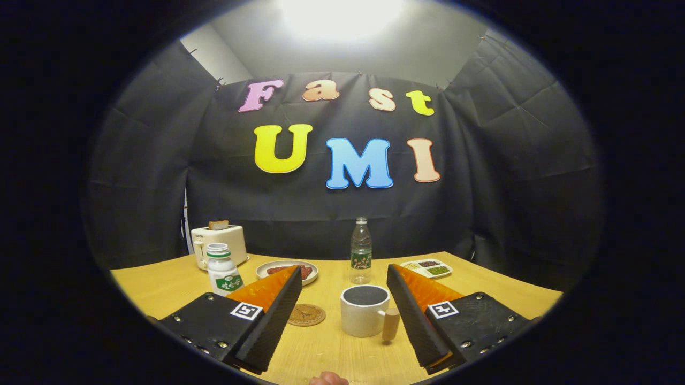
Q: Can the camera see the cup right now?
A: Yes.
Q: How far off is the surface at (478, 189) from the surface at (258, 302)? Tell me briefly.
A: Best guess: 46.7 inches.
